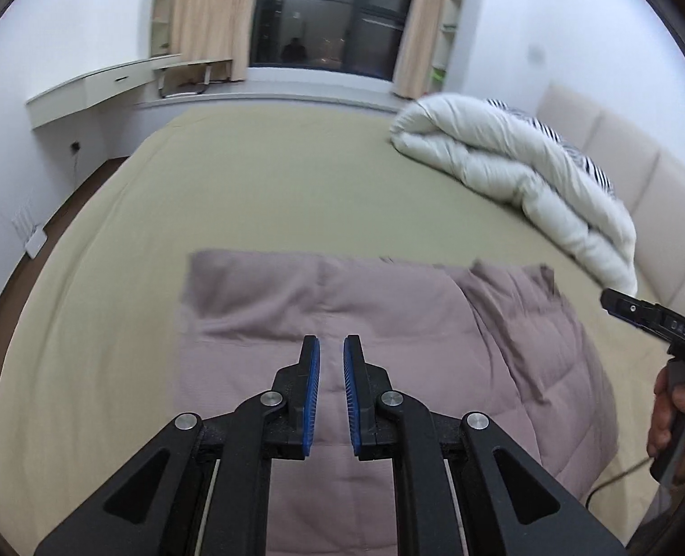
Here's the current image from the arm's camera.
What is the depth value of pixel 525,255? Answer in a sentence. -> Pixel 525,255 lies at roughly 0.584 meters from the camera.
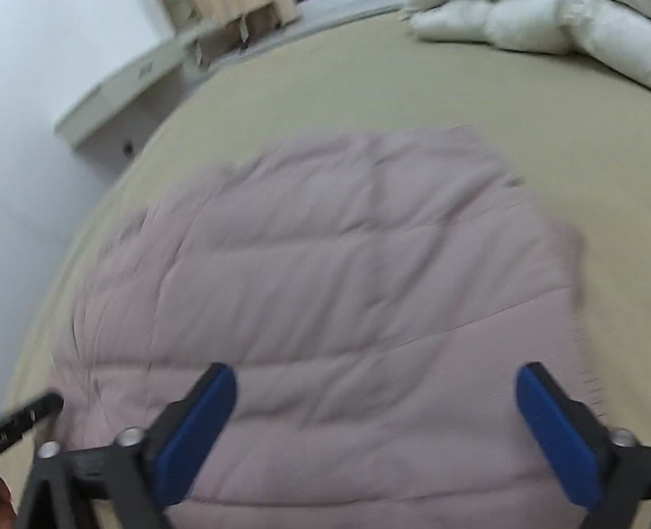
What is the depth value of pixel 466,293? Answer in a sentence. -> Pixel 466,293 lies at roughly 0.166 meters from the camera.
